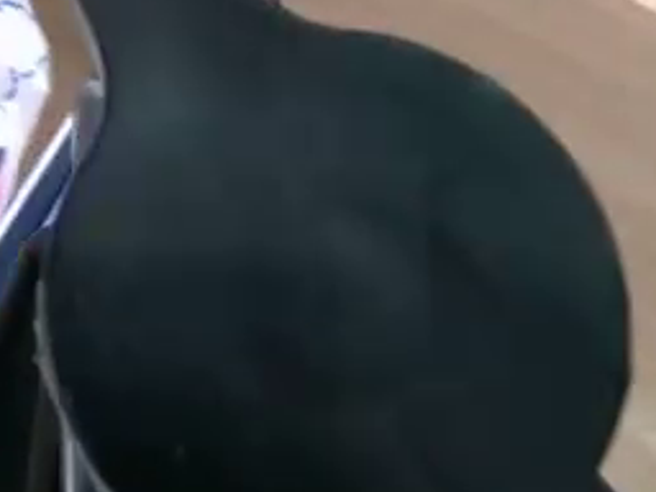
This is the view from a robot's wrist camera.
Which is closer: the point at 647,380, the point at 593,60? Answer: the point at 647,380
i need the depth for the point at 649,203 Answer: 44.6 cm
what depth is the point at 647,221 at Answer: 44.1 cm
Report the depth value at the point at 606,126. Answer: 46.1 cm
